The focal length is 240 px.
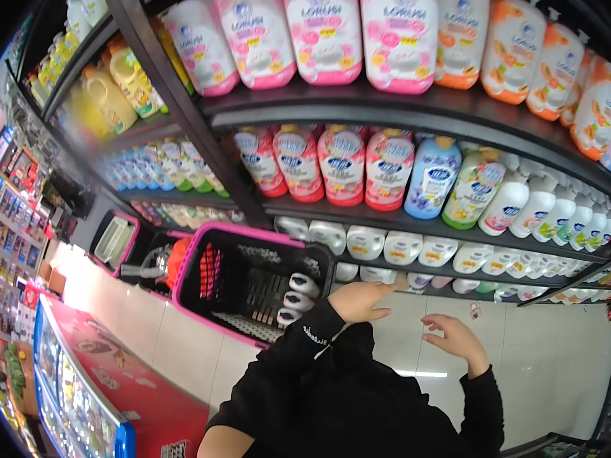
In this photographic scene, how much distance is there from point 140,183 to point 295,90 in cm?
80.9

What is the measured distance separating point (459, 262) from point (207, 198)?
94.4cm

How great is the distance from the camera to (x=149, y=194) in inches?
35.41

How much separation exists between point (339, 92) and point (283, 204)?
0.396 m

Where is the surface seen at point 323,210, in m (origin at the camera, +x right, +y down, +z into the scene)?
(0.053, -0.053, 0.681)

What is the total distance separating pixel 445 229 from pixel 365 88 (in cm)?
44.7

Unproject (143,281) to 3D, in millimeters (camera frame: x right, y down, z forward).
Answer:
(-917, 289, 1072)

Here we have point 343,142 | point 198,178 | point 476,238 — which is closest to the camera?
point 343,142

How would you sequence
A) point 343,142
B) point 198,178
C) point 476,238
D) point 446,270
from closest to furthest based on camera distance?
point 343,142
point 476,238
point 198,178
point 446,270

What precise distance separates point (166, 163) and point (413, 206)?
29.10 inches

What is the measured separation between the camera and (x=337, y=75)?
0.307 m

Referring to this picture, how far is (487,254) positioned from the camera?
0.631m

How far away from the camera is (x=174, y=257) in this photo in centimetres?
98.5

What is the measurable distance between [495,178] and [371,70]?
31.8 cm

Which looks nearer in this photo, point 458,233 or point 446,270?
point 458,233

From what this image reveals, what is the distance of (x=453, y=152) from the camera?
0.375 meters

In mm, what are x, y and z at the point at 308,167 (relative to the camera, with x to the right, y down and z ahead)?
(7, -140, 524)

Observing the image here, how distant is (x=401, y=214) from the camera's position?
59.2 cm

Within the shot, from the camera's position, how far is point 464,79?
0.860 ft

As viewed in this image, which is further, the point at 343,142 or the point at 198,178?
the point at 198,178

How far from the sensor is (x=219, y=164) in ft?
1.763

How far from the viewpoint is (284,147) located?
18.69 inches

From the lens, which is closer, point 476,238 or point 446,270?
point 476,238
